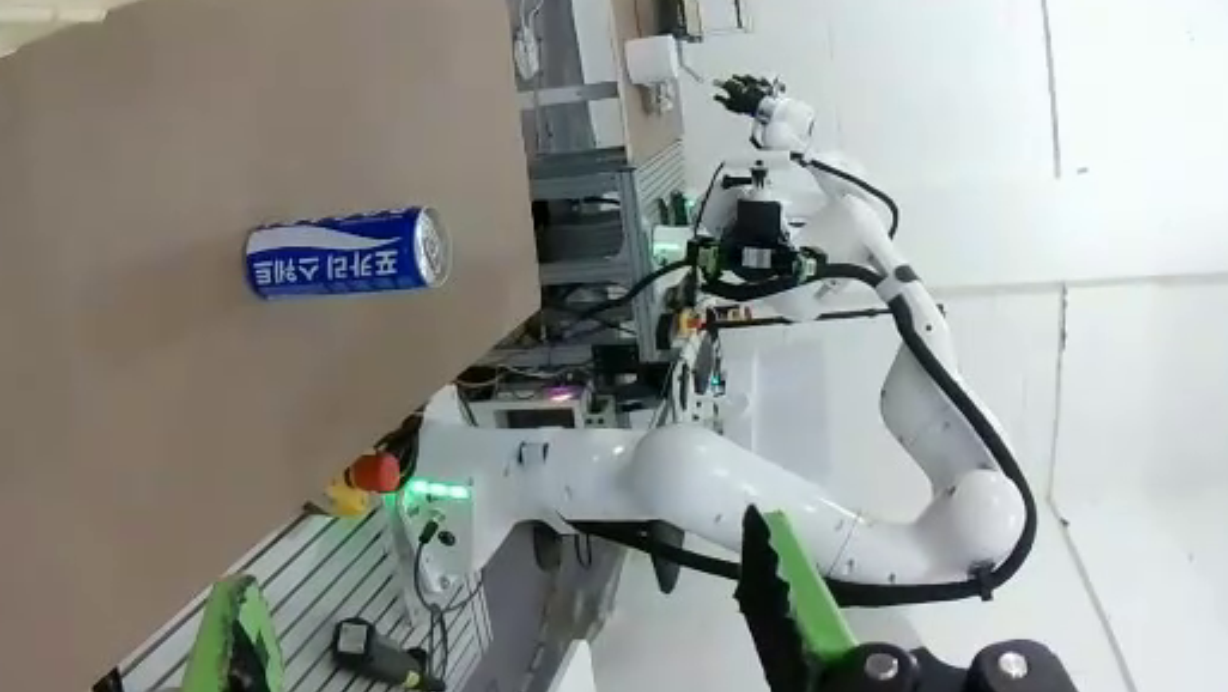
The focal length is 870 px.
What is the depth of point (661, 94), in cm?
288.3
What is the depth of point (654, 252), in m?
2.616
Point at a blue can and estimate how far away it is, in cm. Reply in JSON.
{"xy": [377, 252], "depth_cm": 53.5}
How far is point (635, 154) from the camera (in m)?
2.564
